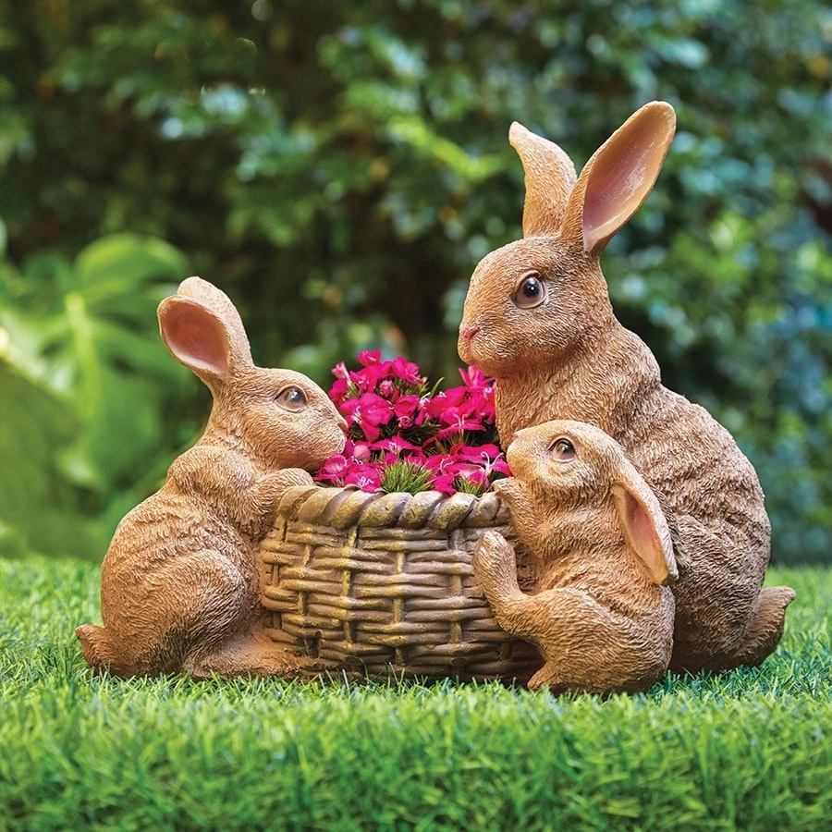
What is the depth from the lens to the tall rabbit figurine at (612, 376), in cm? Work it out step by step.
Edge pixels: (540, 136), (677, 673)
Actual span across the line of sight ≈ 27.7 cm
Apparent span = √((677 − 540)² + (673 − 136)²) = 554 px
Focal length ≈ 2730 px
Depth = focal length × actual span ÷ apparent span = 2730 × 27.7 ÷ 554 = 136.5 cm
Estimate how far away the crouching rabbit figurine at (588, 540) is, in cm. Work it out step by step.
Edge pixels: (572, 420), (572, 691)
Actual span across the line of sight ≈ 13.1 cm
Apparent span = 691 − 420 = 271 px
Depth = focal length × actual span ÷ apparent span = 2730 × 13.1 ÷ 271 = 132.0 cm
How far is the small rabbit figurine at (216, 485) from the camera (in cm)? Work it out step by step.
Edge pixels: (216, 286), (118, 677)
Actual span across the line of sight ≈ 20.2 cm
Apparent span = √((216 − 118)² + (677 − 286)²) = 403 px
Depth = focal length × actual span ÷ apparent span = 2730 × 20.2 ÷ 403 = 136.8 cm
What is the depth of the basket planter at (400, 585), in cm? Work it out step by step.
Edge pixels: (272, 638), (535, 647)
Actual span across the line of sight ≈ 12.8 cm
Apparent span = √((535 − 272)² + (647 − 638)²) = 263 px
Depth = focal length × actual span ÷ apparent span = 2730 × 12.8 ÷ 263 = 132.9 cm
